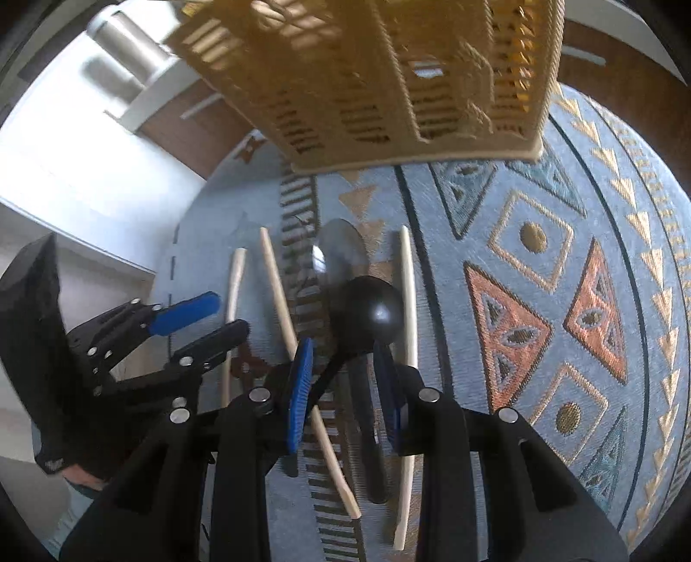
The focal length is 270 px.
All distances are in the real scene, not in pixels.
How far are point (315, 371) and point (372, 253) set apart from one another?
0.249 feet

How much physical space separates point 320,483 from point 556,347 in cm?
15.4

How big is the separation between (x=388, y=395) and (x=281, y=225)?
0.14 metres

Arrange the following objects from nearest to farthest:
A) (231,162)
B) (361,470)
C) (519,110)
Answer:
(519,110) → (361,470) → (231,162)

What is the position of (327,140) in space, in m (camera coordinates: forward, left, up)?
(0.151, 0.011, 0.088)

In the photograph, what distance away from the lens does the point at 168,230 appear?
19.23 inches

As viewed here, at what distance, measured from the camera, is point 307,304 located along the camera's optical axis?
0.16 m

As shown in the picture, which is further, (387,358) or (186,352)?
(186,352)

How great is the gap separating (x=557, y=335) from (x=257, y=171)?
9.91 inches

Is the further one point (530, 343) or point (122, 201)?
point (122, 201)

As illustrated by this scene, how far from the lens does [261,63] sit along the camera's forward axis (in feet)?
0.30

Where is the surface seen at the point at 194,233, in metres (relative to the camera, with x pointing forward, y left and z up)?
(0.231, 0.148, 0.047)

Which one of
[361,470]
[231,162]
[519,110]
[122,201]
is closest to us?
[519,110]

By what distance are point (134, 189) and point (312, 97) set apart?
501 millimetres

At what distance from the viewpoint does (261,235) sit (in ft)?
0.60

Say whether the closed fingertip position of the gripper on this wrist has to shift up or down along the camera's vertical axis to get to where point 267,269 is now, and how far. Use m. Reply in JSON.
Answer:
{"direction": "up", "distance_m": 0.044}

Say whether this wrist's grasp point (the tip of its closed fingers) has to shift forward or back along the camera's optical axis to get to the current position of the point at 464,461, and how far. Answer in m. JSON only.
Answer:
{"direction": "back", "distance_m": 0.079}

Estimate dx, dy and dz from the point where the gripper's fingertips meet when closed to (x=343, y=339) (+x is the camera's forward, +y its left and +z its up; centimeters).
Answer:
(0.3, 0.2, 0.7)

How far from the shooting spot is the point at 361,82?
4.01 inches

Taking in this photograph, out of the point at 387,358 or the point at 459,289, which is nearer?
the point at 387,358

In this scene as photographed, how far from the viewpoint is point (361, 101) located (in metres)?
0.12

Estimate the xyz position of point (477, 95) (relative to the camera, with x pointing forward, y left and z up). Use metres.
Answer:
(0.095, -0.065, 0.091)

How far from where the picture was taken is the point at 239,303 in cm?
18.4

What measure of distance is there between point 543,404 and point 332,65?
0.634 ft

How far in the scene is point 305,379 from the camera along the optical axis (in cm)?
9.3

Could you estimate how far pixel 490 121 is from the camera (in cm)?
11.0

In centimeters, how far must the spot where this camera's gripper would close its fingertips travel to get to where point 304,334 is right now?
3.8
